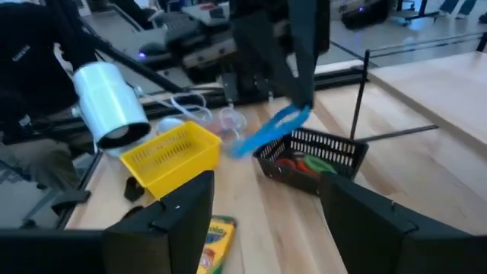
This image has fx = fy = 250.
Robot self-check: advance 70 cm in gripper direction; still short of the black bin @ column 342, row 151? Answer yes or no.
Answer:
no
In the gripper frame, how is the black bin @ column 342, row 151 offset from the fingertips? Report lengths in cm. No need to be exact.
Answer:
right by 16 cm, then down by 11 cm, then forward by 30 cm
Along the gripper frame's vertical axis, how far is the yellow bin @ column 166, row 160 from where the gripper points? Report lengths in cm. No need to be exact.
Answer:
down by 16 cm
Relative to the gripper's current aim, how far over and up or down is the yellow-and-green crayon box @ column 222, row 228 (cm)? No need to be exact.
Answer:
left by 4 cm, then down by 19 cm
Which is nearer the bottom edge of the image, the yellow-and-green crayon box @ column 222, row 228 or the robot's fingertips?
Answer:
the yellow-and-green crayon box @ column 222, row 228
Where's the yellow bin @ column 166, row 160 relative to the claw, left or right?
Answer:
left
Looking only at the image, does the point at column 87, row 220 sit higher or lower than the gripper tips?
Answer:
lower
